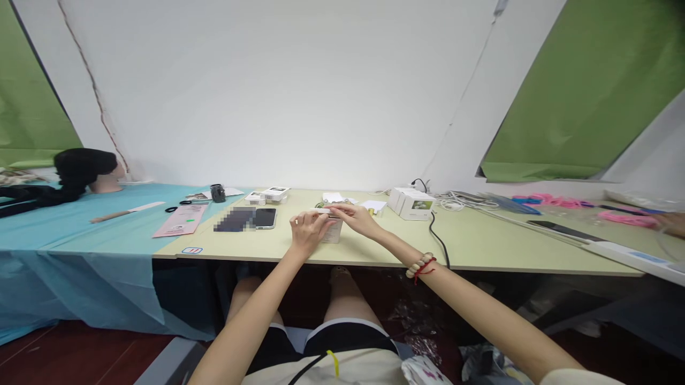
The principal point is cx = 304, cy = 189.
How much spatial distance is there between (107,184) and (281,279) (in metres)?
0.977

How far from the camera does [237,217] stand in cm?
51.8

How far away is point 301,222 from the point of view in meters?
0.350

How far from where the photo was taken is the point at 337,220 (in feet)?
1.225

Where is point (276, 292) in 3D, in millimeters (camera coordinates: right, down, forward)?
(-47, 228, 279)

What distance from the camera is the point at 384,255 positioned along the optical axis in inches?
14.90

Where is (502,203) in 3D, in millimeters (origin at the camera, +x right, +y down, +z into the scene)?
(864, 82, 730)

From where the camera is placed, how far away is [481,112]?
708 mm

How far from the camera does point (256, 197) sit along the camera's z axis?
0.648 metres

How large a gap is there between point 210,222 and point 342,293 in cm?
51.6

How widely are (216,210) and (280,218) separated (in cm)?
22.3

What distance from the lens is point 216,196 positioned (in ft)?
2.148

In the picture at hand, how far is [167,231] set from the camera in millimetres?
444

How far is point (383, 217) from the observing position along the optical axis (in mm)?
573

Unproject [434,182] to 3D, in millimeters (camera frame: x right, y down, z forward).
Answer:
(666, -46, 859)

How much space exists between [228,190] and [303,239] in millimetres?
578

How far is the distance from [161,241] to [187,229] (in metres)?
0.062
